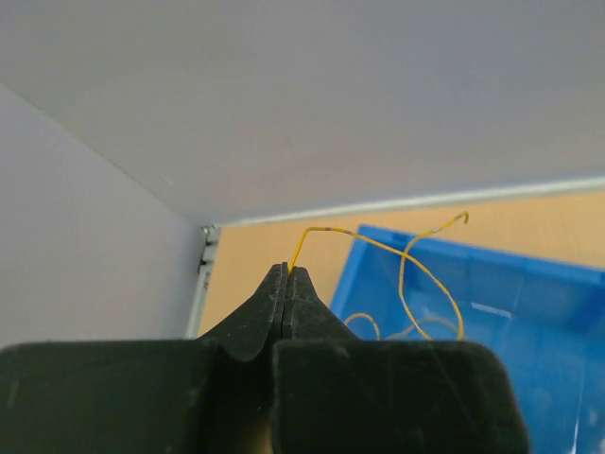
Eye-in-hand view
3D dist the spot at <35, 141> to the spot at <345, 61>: 30.2cm
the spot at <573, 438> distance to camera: 28.2cm
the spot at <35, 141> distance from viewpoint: 35.1cm
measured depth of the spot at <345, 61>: 27.0cm
